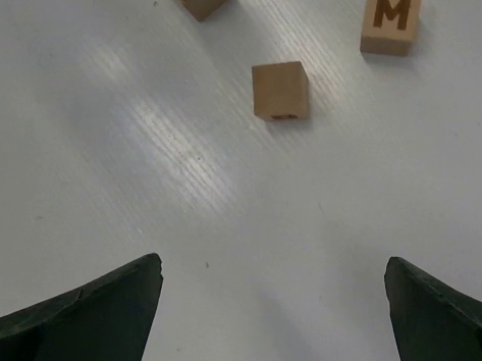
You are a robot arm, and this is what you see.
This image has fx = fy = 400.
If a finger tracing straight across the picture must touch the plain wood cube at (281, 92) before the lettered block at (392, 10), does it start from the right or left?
left
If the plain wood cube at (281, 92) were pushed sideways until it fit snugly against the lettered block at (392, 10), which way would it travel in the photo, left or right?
right
